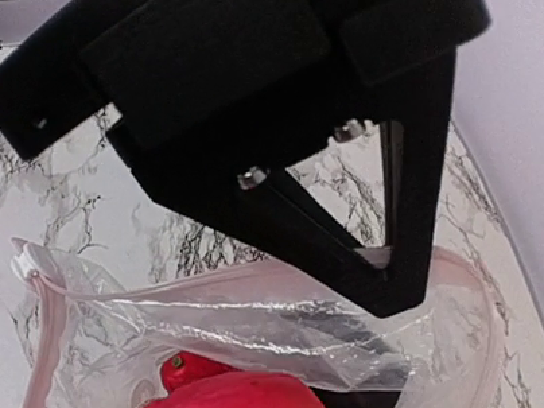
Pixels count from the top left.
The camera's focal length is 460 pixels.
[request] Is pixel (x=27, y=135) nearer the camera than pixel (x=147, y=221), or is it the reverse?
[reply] Pixel (x=27, y=135).
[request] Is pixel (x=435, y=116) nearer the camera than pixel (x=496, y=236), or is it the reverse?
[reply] Pixel (x=435, y=116).
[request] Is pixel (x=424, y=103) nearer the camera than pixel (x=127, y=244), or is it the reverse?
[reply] Pixel (x=424, y=103).
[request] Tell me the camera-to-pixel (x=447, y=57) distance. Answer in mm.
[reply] ~74 mm.
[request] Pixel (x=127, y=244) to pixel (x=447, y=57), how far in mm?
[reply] ~366 mm.
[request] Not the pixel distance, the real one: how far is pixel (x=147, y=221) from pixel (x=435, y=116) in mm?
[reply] ~365 mm.
